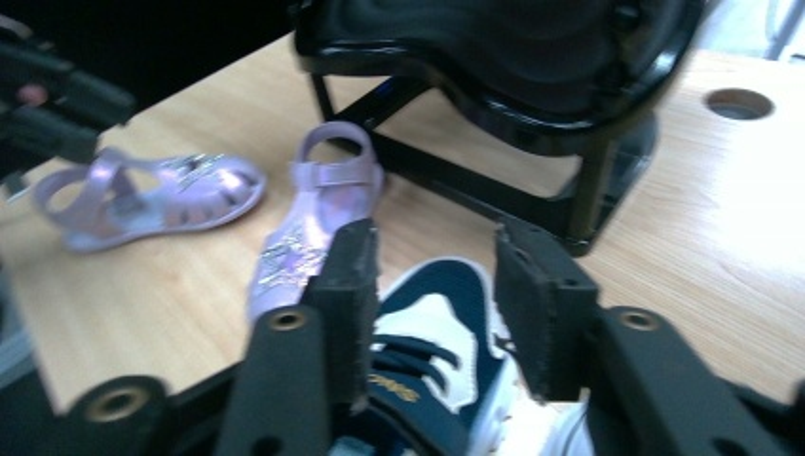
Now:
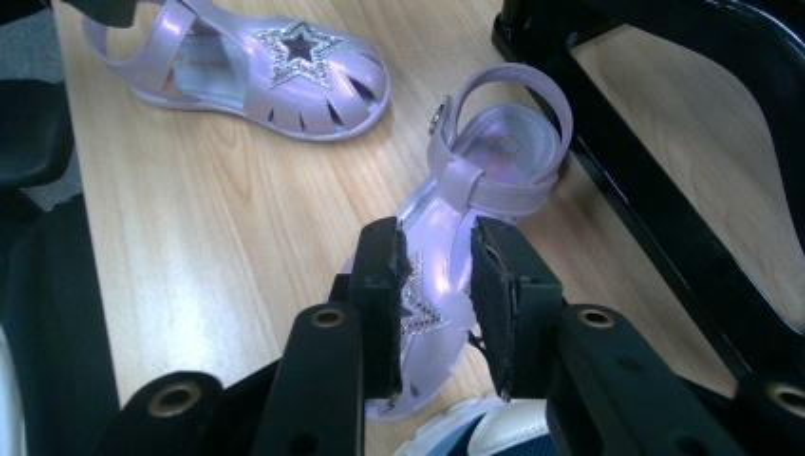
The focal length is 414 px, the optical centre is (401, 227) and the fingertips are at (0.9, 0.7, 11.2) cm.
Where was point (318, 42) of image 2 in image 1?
[205, 161]
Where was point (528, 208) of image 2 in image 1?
[358, 177]
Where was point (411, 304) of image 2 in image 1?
[300, 250]
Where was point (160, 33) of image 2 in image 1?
[92, 180]
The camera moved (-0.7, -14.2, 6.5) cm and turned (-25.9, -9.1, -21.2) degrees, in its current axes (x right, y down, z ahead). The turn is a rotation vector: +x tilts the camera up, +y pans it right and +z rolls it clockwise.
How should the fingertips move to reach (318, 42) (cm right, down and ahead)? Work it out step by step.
Same point in image 1: (205, 161)
Lens distortion: small
Corrected for the turn = (205, 161) rotated by (25.9, 9.1, 21.2) degrees = (325, -120)
Parallax in y = -120 - 42 = -162 px
Pixels from centre = -120 - 227 = -347 px
Depth = (focal length * move down - pixels from centre * move ahead) / parallax = (414 * (-14.2) - (-347) * 6.5) / (-162) = (-5878.8 - (-2255.5)) / (-162) = -3623.3 / (-162) = 22.4 cm
Right of the camera = (x - centre x) * depth / focal length = (318 - 401) * 22.4 / 414 = -4.5 cm
Down from the camera = (y - centre y) * depth / focal length = (42 - 227) * 22.4 / 414 = -10.0 cm
Offset = (right, down, depth) - fingertips = (-4.5, -10.0, 22.4) - (0.9, 0.7, 11.2) = (-5.4, -10.7, 11.2) cm
Between the fingers? no
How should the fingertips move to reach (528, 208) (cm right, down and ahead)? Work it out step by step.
Same point in image 1: (358, 177)
Lens distortion: small
Corrected for the turn = (358, 177) rotated by (25.9, 9.1, 21.2) degrees = (486, -37)
Parallax in y = -37 - 208 = -245 px
Pixels from centre = -37 - 227 = -264 px
Depth = (focal length * move down - pixels from centre * move ahead) / parallax = (414 * (-14.2) - (-264) * 6.5) / (-245) = (-5878.8 - (-1716)) / (-245) = -4162.8 / (-245) = 17.0 cm
Right of the camera = (x - centre x) * depth / focal length = (528 - 401) * 17.0 / 414 = 5.2 cm
Down from the camera = (y - centre y) * depth / focal length = (208 - 227) * 17.0 / 414 = -0.8 cm
Offset = (right, down, depth) - fingertips = (5.2, -0.8, 17.0) - (0.9, 0.7, 11.2) = (4.3, -1.5, 5.8) cm
Between the fingers? no
